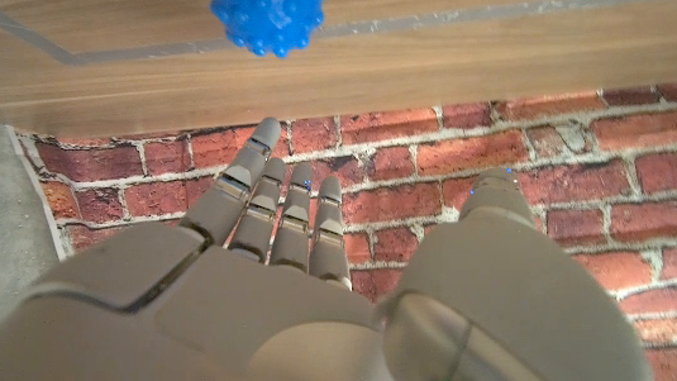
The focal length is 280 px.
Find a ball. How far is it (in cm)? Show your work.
Location: (271, 6)
Edge pixels: (211, 12), (323, 12)
Span in the image = 323 − 211 = 112 px
True span ≈ 5.5 cm
Distance from the camera = focal length × true span / span in the image = 280 × 5.5 / 112 = 13.8 cm
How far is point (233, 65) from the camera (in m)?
0.29
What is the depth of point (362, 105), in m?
0.46
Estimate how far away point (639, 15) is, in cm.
26.8
